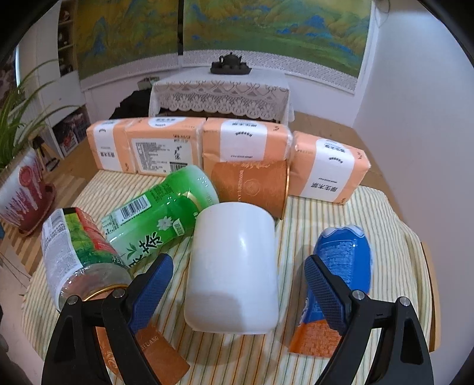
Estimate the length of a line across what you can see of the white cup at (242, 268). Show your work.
Physical size ≈ 6.6 cm
Opposite edges: (188, 265), (277, 270)
Size in pixels = √((277 − 188)² + (270 − 265)²) = 89 px
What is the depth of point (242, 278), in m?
0.111
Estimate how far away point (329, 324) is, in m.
0.064
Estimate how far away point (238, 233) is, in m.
0.131
